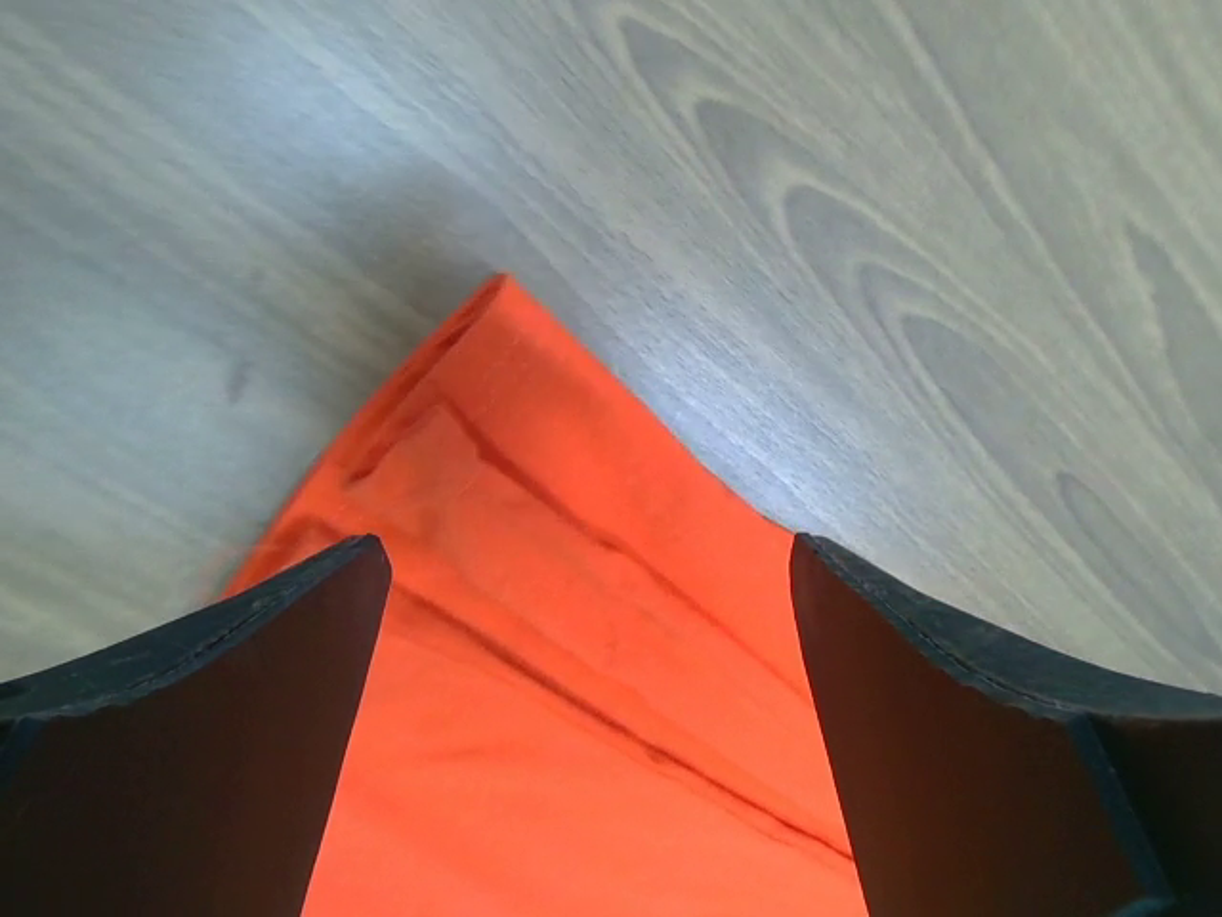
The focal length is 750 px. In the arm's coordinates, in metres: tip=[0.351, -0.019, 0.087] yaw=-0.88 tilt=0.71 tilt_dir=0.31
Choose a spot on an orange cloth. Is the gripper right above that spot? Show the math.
Orange cloth: at (587, 740)
Where the gripper would land: (522, 472)
Offset right in the image ~ 0.019 m
Offset up in the image ~ -0.093 m
Image right, in the arm's axes = (cos(yaw), sin(yaw)) = (cos(-0.88), sin(-0.88)) = (0.637, -0.771)
Image up, in the arm's axes = (-sin(yaw), cos(yaw)) = (0.771, 0.637)
Move = offset right * image right + offset up * image up = 0.019 * (0.637, -0.771) + (-0.093) * (0.771, 0.637) = (-0.060, -0.074) m
Target = tip + move = (0.351, -0.019) + (-0.060, -0.074) = (0.291, -0.093) m
Distance to move = sqrt((-0.060)**2 + (-0.074)**2) = 0.095 m
Lined up (within 0.02 m)? 0.095 >= 0.02, so no
